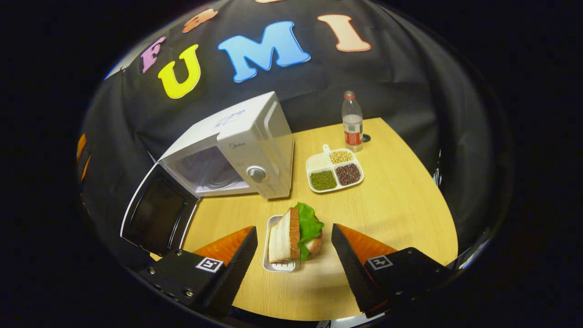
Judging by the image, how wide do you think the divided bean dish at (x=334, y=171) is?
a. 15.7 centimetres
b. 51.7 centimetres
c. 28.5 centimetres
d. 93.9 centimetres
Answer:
a
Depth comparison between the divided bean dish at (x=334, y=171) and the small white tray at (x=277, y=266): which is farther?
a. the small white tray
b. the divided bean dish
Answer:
b
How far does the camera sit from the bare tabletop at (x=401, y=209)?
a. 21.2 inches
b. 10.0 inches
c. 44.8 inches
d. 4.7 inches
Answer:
b
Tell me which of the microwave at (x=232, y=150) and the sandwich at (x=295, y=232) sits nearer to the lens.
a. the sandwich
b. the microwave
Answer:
a
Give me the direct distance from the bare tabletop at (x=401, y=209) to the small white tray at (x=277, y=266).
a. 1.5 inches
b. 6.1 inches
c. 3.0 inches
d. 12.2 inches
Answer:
d
